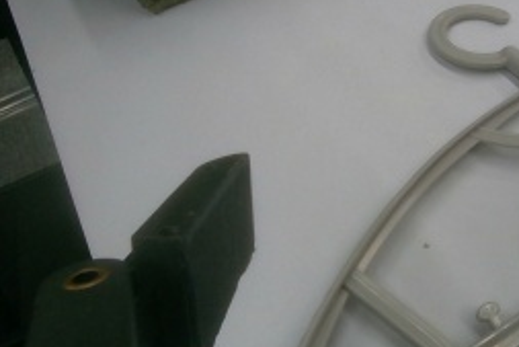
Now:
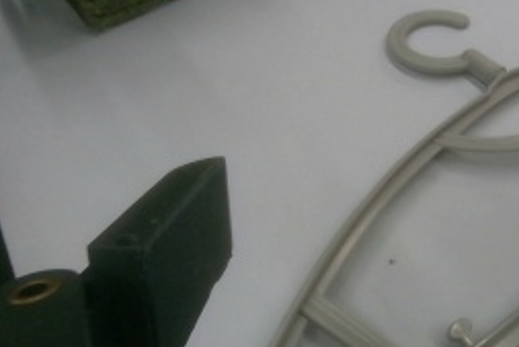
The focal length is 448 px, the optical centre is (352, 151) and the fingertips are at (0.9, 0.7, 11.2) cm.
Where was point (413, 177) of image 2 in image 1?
[449, 168]
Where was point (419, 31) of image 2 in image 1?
[459, 26]
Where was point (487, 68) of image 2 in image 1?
out of view
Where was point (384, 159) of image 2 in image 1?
[422, 149]
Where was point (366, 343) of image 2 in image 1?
[402, 318]
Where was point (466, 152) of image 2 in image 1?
[501, 147]
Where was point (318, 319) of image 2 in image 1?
[359, 293]
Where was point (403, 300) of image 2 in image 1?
[436, 282]
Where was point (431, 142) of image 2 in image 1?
[468, 136]
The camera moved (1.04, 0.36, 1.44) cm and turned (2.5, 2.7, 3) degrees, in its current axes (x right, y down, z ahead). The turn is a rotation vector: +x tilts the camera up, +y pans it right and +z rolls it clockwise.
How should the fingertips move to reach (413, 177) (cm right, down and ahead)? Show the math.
Same point in image 1: (449, 168)
Lens distortion: small
Without the rotation = (449, 168) rotated by (-2.5, -2.7, -3) degrees = (429, 183)
Shift in x = 429 - 413 = 16 px
Pixels from centre = 429 - 352 = 77 px
Depth = (focal length * move right - pixels from centre * move ahead) / shift = (448 * 1.04 - 77 * 1.44) / 16 = (465.92 - 110.88) / 16 = 355.04 / 16 = 22.2 cm
Right of the camera = (x - centre x) * depth / focal length = (413 - 352) * 22.2 / 448 = 3.0 cm
Down from the camera = (y - centre y) * depth / focal length = (177 - 151) * 22.2 / 448 = 1.3 cm
From the fingertips = (right, down, depth) - fingertips = (3.0, 1.3, 22.2) - (0.9, 0.7, 11.2) = (2.1, 0.6, 11.0) cm
Between the fingers? no
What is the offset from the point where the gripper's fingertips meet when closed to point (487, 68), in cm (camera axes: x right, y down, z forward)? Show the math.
Same point in image 1: out of view, so can't triangulate
Depth ≈ 25.3 cm
Right of the camera = (x - centre x) * depth / focal length = (487 - 352) * 25.3 / 448 = 7.6 cm
Down from the camera = (y - centre y) * depth / focal length = (68 - 151) * 25.3 / 448 = -4.7 cm
From the fingertips = (right, down, depth) - fingertips = (7.6, -4.7, 25.3) - (0.9, 0.7, 11.2) = (6.7, -5.4, 14.1) cm
Between the fingers? no
